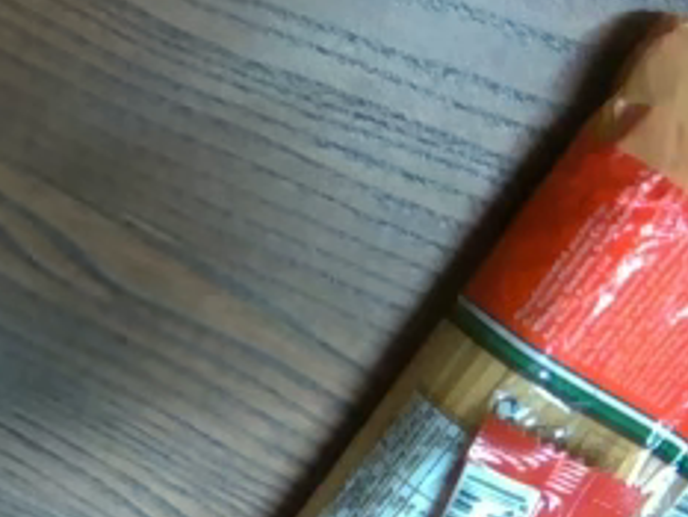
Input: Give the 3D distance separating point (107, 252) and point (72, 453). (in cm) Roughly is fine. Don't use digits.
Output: Five centimetres
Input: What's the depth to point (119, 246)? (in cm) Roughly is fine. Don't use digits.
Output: Twenty-one centimetres
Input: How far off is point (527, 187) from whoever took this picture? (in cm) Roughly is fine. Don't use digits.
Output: Twenty-two centimetres
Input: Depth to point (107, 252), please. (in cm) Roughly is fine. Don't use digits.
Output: Twenty-one centimetres
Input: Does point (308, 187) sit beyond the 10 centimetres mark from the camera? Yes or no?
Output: Yes
